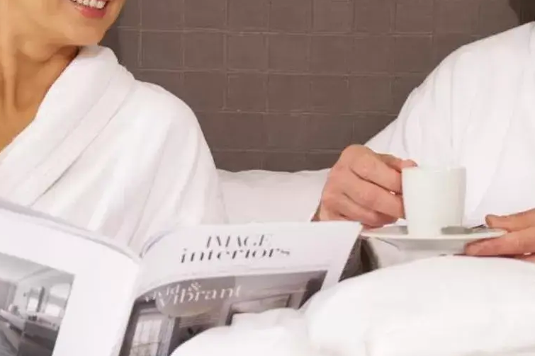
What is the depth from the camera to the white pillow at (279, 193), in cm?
210.9
